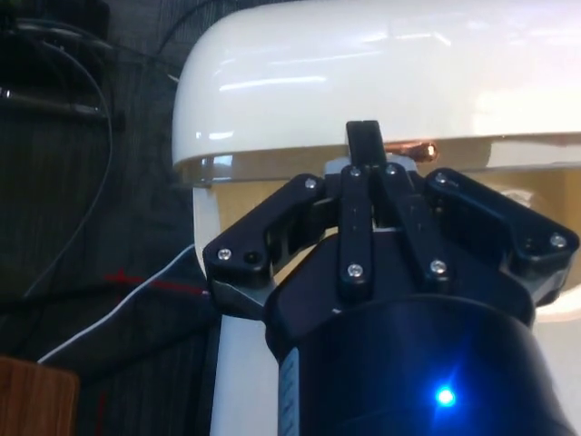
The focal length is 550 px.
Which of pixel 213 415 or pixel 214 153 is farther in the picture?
pixel 213 415

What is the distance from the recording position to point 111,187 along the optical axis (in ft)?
4.933

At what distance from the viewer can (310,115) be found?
0.309 m

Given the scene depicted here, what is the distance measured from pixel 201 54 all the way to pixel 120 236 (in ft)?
4.055

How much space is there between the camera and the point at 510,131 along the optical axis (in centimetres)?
28.6

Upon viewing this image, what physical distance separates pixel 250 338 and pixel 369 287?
48.2cm

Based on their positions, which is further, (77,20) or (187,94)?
(77,20)

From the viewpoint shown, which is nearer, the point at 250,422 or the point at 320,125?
the point at 320,125

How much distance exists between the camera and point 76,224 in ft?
4.987

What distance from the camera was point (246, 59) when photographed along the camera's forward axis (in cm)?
32.5

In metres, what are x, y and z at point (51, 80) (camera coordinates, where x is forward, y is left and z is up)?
(1.454, 0.628, 0.385)

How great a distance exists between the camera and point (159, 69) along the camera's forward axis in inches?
57.79

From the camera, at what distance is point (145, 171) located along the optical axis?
1482mm

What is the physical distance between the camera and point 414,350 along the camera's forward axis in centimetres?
11.7

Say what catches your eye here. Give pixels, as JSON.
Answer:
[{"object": "copper handle", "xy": [414, 151]}]

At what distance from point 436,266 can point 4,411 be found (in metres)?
0.752

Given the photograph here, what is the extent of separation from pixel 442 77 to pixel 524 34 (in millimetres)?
46

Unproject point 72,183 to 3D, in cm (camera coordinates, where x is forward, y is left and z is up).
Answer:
(152.1, 60.2, 12.0)
